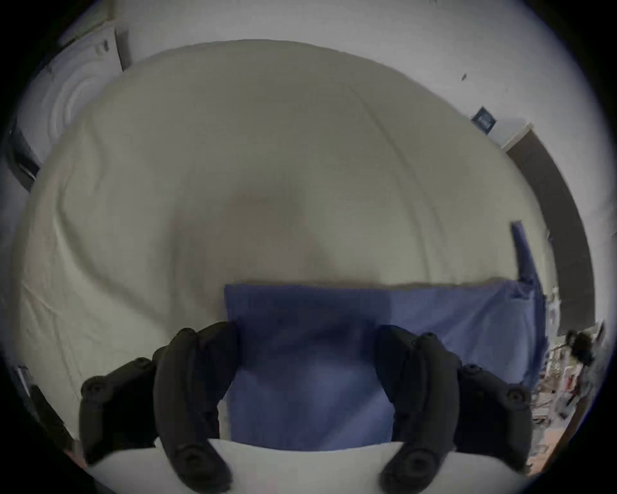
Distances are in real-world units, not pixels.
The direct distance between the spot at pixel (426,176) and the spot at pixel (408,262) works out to 11.2cm.
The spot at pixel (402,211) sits 13.6cm from the camera.
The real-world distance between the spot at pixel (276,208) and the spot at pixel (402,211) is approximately 10.0cm.
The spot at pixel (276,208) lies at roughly 11.4cm from the camera.
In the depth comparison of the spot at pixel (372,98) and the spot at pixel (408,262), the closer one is the spot at pixel (408,262).
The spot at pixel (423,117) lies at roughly 23.5cm from the camera.
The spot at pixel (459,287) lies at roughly 13.0cm from the camera.
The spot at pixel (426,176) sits 16.2cm from the camera.
